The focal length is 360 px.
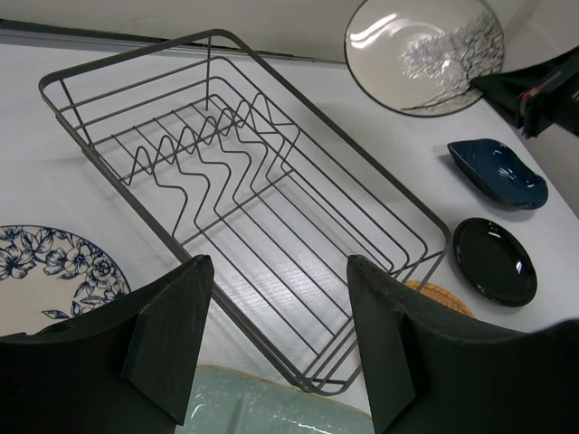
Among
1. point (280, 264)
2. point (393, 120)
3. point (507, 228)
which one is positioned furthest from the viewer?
point (393, 120)

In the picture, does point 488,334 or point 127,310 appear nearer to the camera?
point 488,334

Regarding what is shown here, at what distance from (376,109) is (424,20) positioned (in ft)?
0.638

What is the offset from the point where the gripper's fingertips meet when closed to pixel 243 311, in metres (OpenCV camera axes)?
(-0.048, 0.083, 0.243)

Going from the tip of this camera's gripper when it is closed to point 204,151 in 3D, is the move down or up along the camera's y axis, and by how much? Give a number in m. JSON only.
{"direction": "up", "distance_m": 0.114}

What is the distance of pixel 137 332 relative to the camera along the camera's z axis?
78 mm

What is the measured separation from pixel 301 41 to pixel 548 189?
58.3cm

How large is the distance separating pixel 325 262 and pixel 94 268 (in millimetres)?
260

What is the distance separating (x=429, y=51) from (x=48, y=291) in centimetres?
54.1

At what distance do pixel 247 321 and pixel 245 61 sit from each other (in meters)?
0.491

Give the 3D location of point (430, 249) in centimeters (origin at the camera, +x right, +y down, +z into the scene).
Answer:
(20.7, 4.0, 52.9)

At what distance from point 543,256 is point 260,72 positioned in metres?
0.584

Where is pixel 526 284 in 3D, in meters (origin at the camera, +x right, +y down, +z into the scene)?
(0.359, 0.095, 0.535)

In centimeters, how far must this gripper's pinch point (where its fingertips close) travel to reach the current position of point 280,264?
28.7

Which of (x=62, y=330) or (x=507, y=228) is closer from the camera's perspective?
(x=62, y=330)

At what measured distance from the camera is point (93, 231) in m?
0.385

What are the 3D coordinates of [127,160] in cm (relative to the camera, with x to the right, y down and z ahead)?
(-20.8, -7.8, 44.4)

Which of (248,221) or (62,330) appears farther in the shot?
(248,221)

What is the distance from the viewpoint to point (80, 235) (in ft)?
1.242

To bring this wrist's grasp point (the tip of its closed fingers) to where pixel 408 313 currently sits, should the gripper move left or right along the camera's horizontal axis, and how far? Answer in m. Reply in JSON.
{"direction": "right", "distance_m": 0.033}

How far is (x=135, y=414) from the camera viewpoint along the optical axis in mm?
78

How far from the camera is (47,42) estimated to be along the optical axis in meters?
0.506

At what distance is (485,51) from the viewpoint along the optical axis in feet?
1.511

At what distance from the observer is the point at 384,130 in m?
0.643

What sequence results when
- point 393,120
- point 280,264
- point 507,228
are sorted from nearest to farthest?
point 280,264 → point 507,228 → point 393,120

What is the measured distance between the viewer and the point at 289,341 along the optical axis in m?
0.391

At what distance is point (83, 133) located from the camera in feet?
1.461
